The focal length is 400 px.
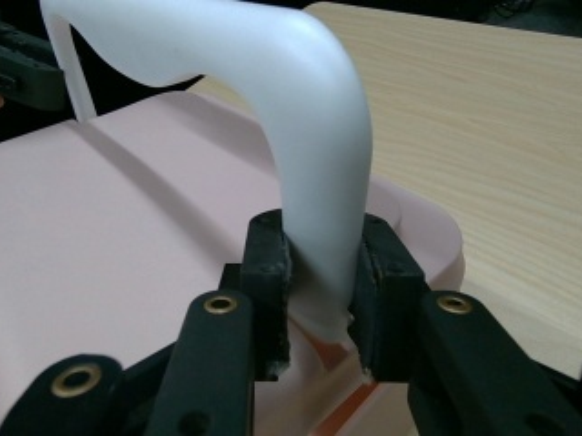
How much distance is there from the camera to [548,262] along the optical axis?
11.16 inches

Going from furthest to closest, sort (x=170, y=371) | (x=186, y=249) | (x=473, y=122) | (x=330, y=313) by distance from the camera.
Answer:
(x=473, y=122), (x=186, y=249), (x=330, y=313), (x=170, y=371)

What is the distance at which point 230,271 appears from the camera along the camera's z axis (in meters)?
0.089

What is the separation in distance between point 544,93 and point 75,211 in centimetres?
42.5

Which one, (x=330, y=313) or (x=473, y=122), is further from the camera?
(x=473, y=122)

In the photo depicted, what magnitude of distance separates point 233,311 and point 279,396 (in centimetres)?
3.8

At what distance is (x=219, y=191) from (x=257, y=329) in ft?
0.386

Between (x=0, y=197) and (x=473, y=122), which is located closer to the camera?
(x=0, y=197)

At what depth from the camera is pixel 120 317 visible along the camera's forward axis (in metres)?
0.118

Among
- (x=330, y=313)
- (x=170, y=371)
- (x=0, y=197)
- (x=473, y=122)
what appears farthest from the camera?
(x=473, y=122)

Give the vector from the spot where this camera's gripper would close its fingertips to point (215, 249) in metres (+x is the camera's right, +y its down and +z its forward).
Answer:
(-0.036, 0.006, 0.042)

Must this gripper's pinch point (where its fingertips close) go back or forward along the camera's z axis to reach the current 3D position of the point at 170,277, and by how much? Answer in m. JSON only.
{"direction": "forward", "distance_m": 0.025}

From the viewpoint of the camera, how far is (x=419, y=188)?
354 mm

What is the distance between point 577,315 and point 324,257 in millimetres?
249

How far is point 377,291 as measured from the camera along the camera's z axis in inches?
2.99

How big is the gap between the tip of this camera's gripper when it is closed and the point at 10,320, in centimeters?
9.3

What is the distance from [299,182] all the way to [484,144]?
342 millimetres

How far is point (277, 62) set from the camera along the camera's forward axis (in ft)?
0.240

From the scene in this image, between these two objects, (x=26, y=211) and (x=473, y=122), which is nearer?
(x=26, y=211)

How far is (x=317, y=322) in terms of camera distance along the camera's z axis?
0.337ft

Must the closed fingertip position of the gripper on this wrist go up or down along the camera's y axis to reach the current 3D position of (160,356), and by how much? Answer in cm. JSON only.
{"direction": "down", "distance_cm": 1.8}

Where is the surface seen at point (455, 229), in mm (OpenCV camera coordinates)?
(73, 5, 177)

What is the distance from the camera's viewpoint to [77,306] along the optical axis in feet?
0.403

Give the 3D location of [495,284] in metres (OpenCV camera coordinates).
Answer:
(0.145, 0.047, 0.283)

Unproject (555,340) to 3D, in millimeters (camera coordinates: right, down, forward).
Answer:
(166, 77, 251)

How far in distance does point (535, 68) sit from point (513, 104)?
0.064 m

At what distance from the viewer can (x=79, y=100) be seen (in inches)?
8.95
